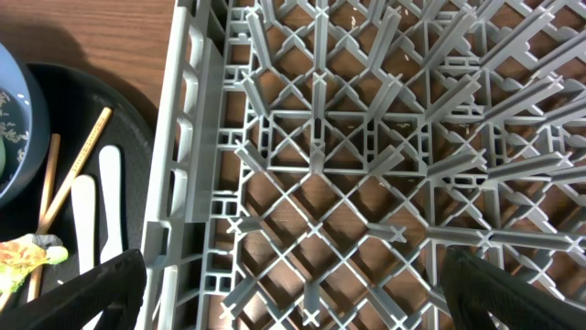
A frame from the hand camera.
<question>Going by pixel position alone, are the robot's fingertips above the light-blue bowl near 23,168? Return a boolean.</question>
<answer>false</answer>
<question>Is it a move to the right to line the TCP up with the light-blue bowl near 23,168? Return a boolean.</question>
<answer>false</answer>
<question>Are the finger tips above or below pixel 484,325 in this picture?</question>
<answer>above</answer>
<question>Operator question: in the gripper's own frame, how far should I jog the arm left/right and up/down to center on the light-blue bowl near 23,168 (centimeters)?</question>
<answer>left: 23.5 / down: 4.0</answer>
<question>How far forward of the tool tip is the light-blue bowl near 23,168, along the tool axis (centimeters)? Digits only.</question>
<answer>15.9</answer>
